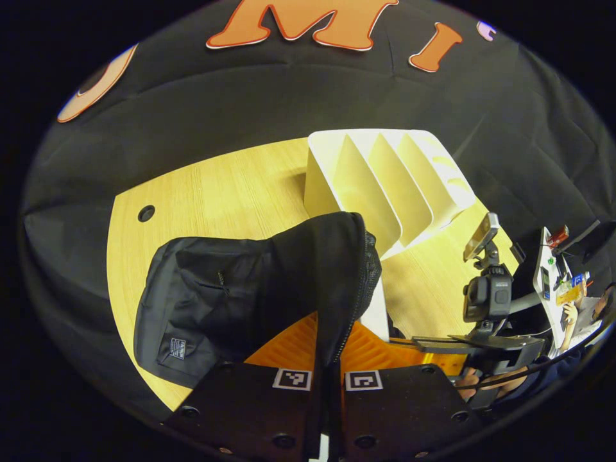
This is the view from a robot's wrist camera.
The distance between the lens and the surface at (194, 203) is 476 mm.
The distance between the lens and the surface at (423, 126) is 687 mm.
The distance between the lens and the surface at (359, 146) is 413 mm.
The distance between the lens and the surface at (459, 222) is 510 mm.
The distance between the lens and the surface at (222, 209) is 468 mm.
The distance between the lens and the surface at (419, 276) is 408 mm.
